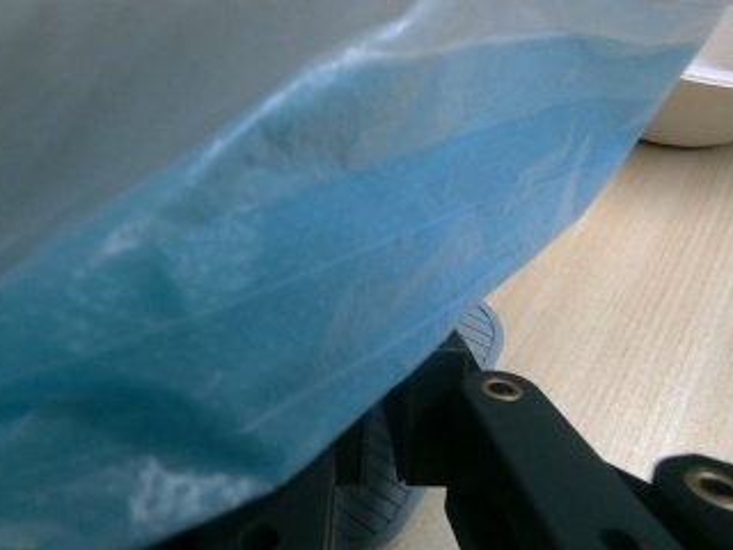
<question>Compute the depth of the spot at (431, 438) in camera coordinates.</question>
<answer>Around 8.1 centimetres.</answer>
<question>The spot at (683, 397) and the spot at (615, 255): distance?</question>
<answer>They're about 5.3 centimetres apart.</answer>
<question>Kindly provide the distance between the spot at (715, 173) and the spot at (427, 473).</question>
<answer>It's about 19.6 centimetres.</answer>
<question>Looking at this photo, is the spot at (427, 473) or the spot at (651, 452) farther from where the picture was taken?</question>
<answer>the spot at (651, 452)</answer>
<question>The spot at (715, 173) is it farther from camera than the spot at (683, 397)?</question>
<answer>yes</answer>
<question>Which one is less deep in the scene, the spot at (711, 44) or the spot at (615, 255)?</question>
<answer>The spot at (615, 255).</answer>
